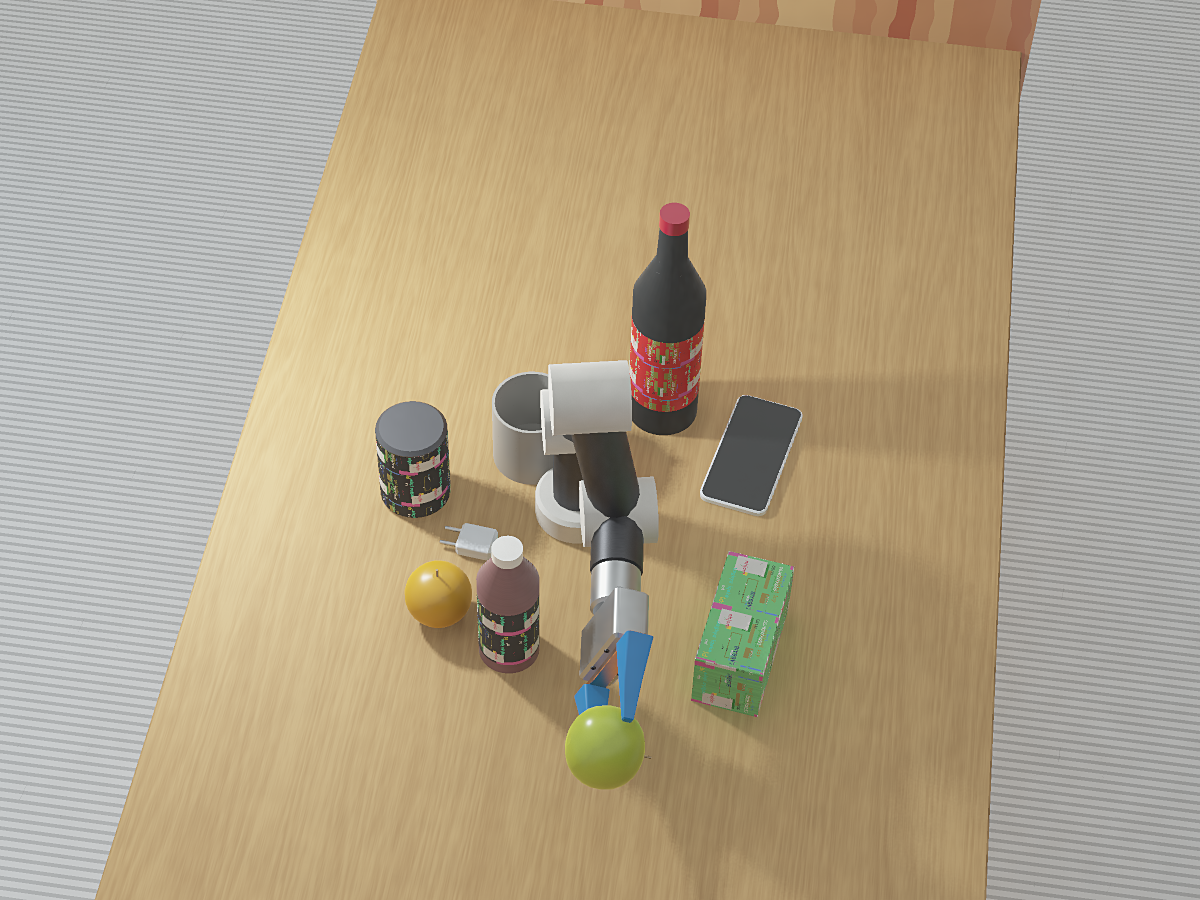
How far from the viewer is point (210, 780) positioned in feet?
7.234

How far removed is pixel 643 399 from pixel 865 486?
10.00 inches

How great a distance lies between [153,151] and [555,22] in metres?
1.063

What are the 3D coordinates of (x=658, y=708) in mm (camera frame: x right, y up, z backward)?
(58, -255, -2266)

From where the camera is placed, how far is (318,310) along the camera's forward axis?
2591 mm

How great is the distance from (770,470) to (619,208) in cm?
42.8

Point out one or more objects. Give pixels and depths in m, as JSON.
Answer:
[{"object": "phone", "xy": [751, 455], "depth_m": 2.460}, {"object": "bottle", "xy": [667, 332], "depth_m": 2.356}]

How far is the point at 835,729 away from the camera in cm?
225.5

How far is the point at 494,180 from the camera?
2727 mm

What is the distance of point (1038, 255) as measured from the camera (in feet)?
11.890

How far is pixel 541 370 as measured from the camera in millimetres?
2541

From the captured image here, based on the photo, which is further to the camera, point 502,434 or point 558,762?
point 502,434

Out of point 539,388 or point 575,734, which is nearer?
point 575,734

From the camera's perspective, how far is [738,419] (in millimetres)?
2491

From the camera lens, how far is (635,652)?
2.092 m

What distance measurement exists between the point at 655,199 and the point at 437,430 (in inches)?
20.35

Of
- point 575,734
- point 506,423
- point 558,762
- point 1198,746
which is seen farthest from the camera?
point 1198,746

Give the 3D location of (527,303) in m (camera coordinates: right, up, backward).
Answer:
(-0.082, 0.166, -2.604)
